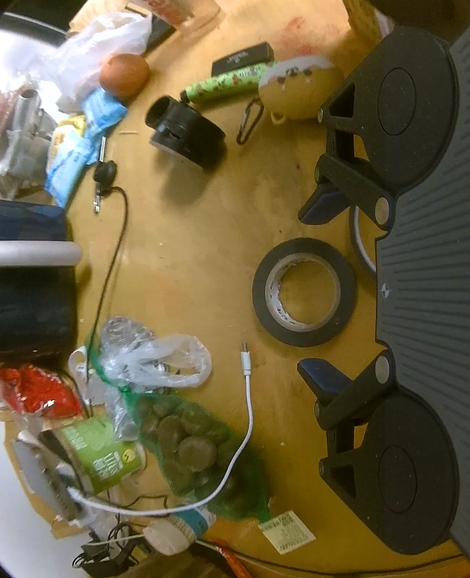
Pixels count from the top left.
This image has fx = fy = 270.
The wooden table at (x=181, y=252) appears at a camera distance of 20 cm.
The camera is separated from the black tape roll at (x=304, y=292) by 16 cm.
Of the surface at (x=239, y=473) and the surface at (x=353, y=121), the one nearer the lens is the surface at (x=353, y=121).
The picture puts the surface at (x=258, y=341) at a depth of 17 cm.
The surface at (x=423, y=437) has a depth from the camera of 4 cm.
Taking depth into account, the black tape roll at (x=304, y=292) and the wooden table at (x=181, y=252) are 10 cm apart.
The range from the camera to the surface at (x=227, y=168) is 19 cm.
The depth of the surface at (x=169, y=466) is 17 cm.
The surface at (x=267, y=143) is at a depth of 17 cm.
